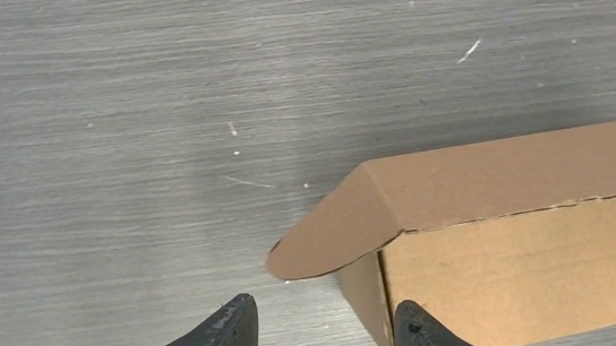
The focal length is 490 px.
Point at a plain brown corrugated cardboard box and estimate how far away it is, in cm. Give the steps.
Pixel: (553, 234)
Edge pixels: (531, 134), (563, 334)
Apparent size = √((563 − 531)² + (334 − 134)²) = 203 px
Actual size ≈ 8.1 cm
Depth = focal length × actual size / apparent size = 490 × 8.1 / 203 = 19.6 cm
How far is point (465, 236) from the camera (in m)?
0.189
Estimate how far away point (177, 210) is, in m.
0.357
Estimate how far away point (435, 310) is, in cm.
19.1
